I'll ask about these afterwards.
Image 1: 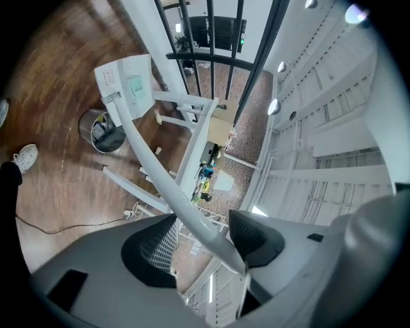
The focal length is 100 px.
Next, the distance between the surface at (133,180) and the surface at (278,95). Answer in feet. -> Best guess: 20.4 ft.
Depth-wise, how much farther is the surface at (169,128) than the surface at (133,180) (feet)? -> 1.3 ft more distance.
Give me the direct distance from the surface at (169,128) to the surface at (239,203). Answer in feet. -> Best guess: 13.0 ft.
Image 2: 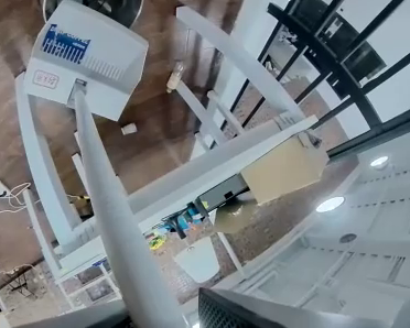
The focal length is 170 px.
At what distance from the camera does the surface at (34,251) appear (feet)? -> Close to 5.4 ft.
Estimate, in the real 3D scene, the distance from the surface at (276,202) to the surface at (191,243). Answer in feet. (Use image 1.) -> About 13.2 ft.
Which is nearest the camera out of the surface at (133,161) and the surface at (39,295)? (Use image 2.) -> Closer: the surface at (133,161)
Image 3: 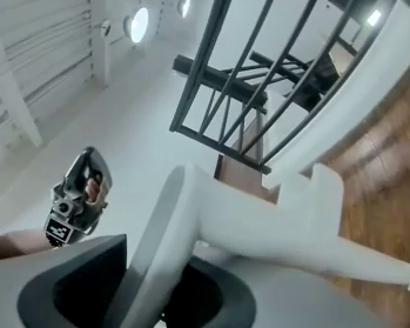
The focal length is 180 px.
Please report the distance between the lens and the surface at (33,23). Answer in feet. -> Depth: 3.4 ft.
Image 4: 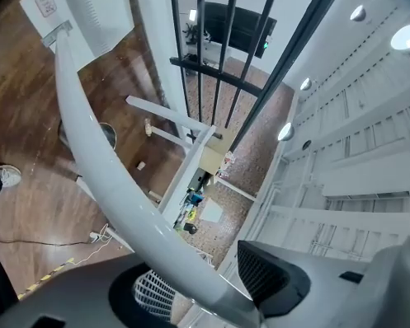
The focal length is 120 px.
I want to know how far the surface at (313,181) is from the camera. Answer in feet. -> Somewhere near 6.7 ft.
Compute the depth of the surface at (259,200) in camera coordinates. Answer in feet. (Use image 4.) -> Somewhere near 12.6 ft.
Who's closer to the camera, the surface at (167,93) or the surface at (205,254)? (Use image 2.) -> The surface at (205,254) is closer.
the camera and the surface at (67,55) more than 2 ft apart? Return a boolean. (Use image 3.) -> True
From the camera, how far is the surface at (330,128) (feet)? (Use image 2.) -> 15.4 ft or so.
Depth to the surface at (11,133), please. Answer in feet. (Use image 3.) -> Looks like 4.6 ft.
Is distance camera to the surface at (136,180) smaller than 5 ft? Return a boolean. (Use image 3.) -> False
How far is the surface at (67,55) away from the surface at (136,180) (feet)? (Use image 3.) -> ~7.3 ft
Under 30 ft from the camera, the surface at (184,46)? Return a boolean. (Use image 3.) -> True
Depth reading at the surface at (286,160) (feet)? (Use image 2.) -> It's 1.5 ft away.
